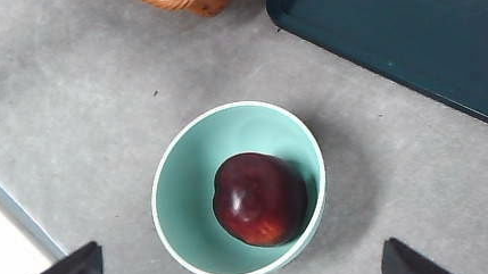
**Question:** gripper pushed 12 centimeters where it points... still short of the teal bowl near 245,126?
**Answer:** yes

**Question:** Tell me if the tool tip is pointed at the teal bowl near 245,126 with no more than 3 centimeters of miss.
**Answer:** no

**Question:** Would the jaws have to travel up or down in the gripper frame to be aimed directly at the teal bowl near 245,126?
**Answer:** down

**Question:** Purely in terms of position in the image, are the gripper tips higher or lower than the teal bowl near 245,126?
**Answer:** lower

